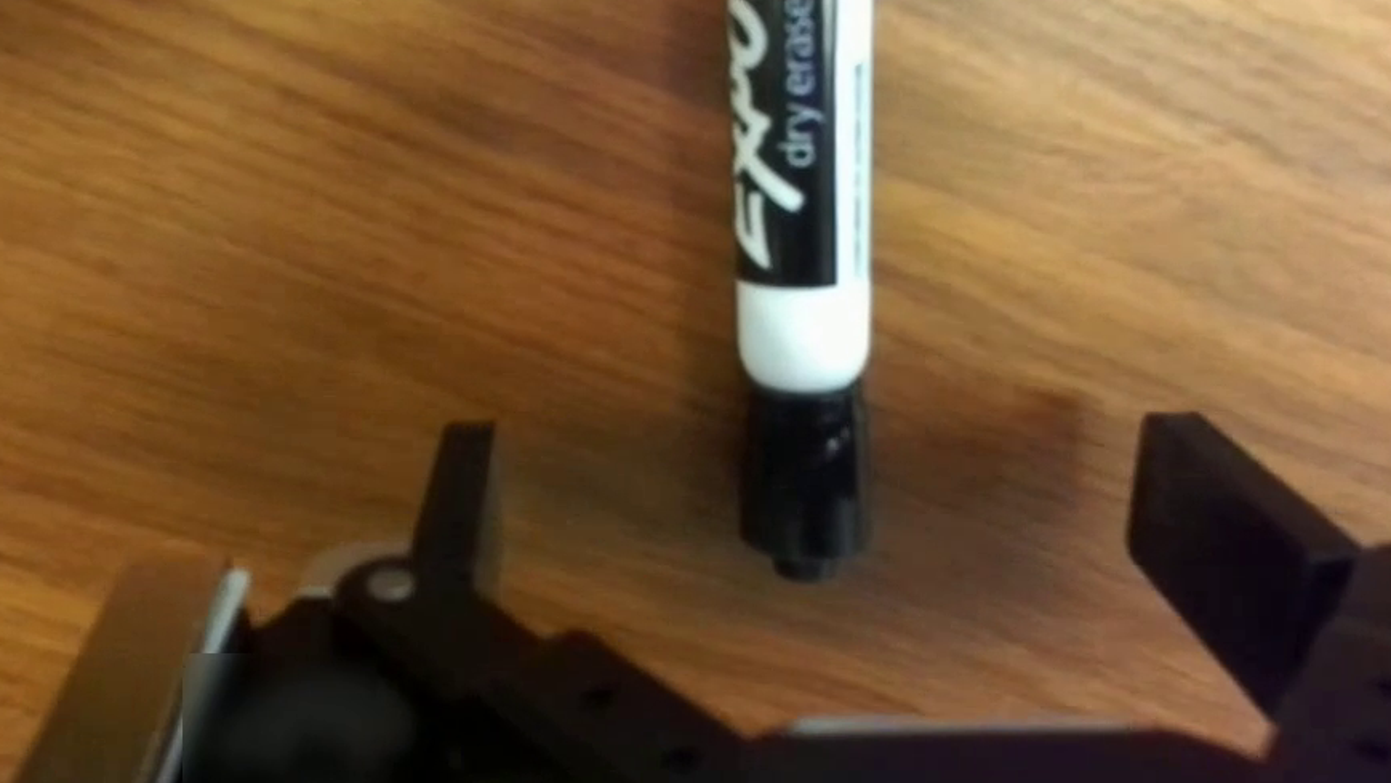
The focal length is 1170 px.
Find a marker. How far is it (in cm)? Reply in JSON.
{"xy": [807, 112], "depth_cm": 15.8}
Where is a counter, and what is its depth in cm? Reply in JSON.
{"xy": [312, 228], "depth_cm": 17.9}
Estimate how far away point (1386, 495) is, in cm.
19.9
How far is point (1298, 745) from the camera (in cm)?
8.8
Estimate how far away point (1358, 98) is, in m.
0.180
